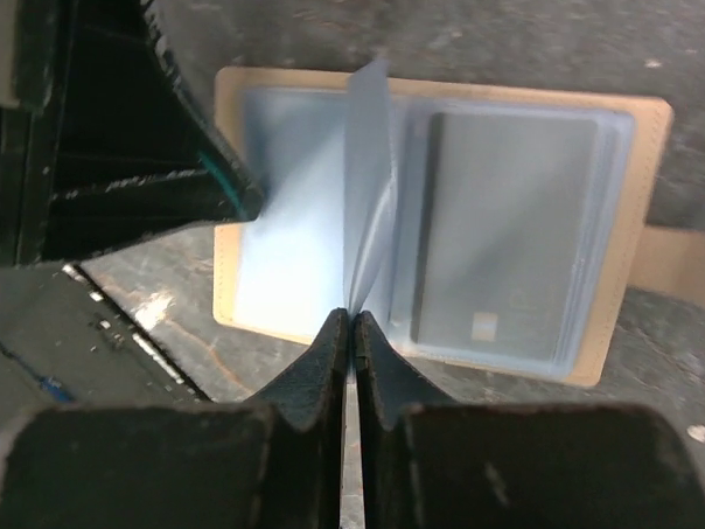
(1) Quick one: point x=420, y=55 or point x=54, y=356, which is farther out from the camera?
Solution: Point x=54, y=356
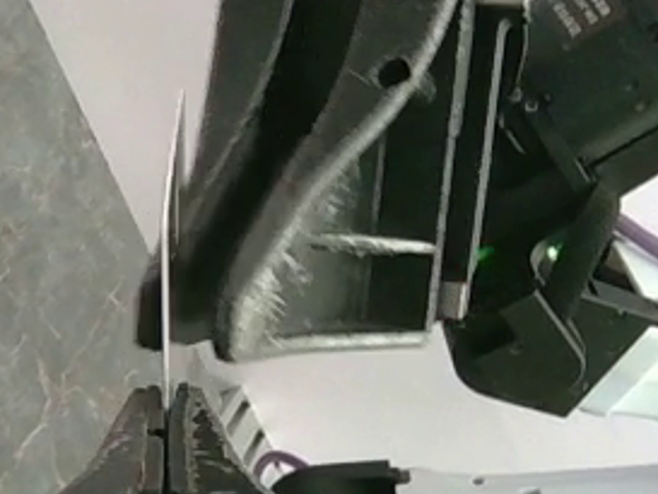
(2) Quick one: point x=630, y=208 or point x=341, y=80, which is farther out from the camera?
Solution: Point x=630, y=208
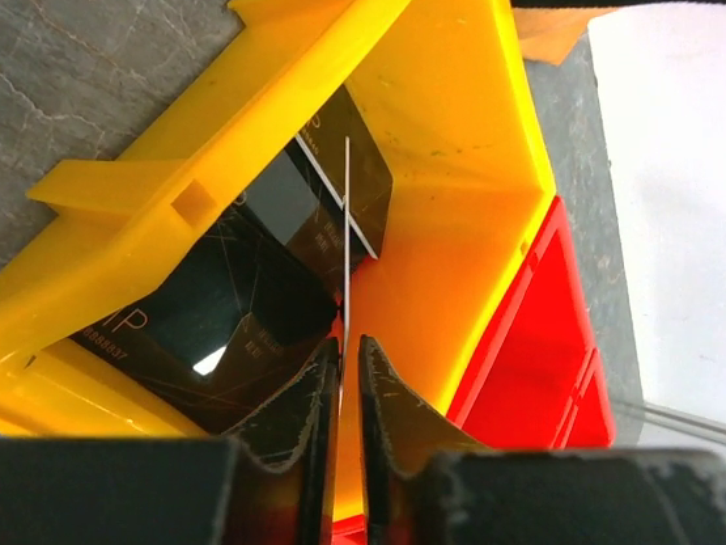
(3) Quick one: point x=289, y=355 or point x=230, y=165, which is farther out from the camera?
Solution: Point x=289, y=355
